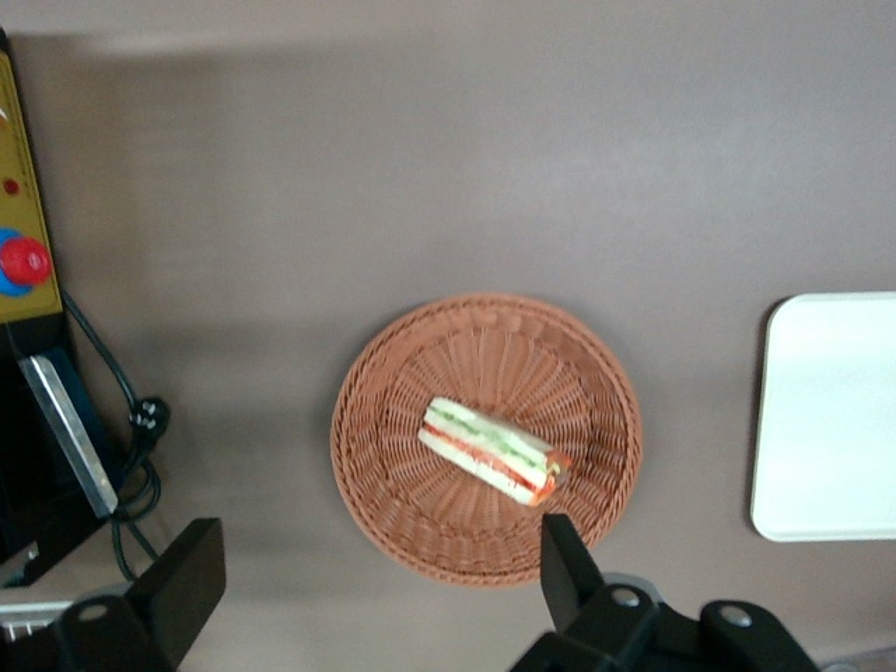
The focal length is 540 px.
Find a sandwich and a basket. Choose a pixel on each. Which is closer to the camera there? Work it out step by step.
Sandwich: pixel (494, 451), depth ~ 47.0 cm
Basket: pixel (406, 364), depth ~ 54.1 cm
Compare the depths: 47.0 < 54.1
Closer to the camera: sandwich
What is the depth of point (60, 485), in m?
0.503
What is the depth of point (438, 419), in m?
0.521
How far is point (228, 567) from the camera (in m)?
0.604
